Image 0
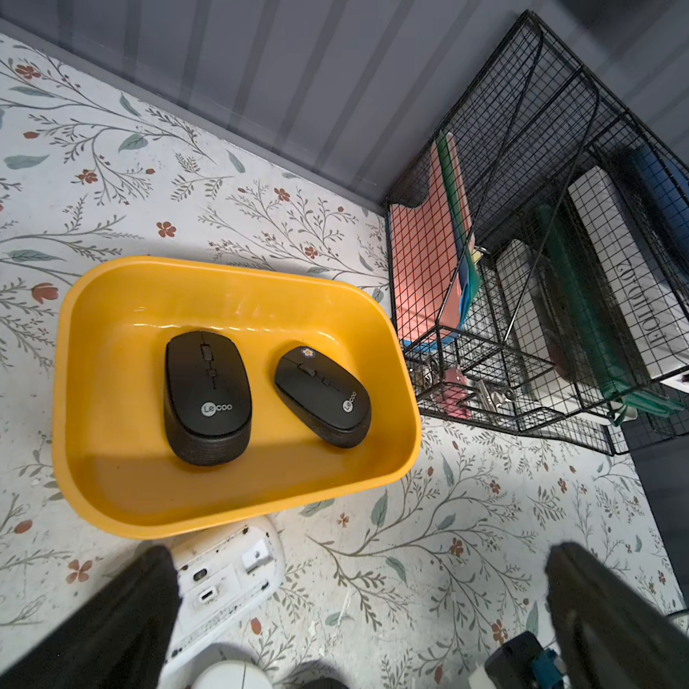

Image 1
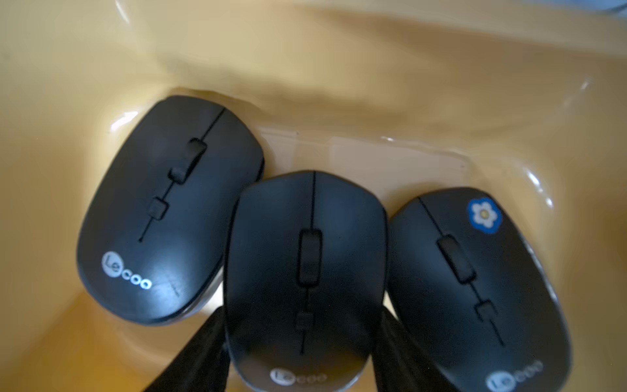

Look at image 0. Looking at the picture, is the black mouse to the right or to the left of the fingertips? left
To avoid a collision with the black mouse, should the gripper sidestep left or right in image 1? right
